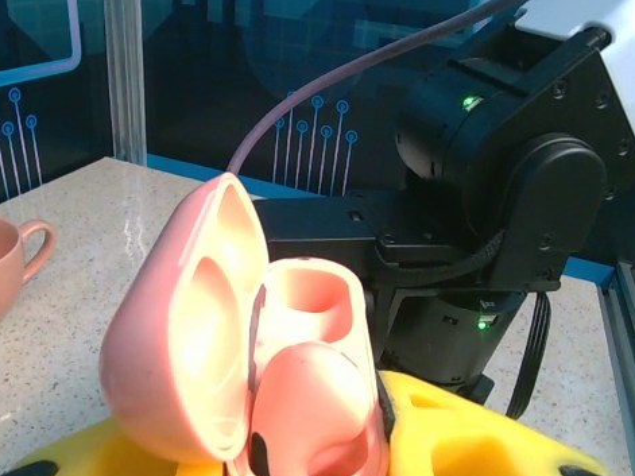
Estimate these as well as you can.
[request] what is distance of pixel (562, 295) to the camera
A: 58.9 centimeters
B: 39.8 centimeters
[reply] A
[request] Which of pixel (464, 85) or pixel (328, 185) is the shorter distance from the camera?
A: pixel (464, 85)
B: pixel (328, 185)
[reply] A
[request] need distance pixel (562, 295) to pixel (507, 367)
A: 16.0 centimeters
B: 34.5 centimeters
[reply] A
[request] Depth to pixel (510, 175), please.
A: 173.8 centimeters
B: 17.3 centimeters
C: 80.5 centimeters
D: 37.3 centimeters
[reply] B
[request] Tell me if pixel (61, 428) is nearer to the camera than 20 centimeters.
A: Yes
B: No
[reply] B
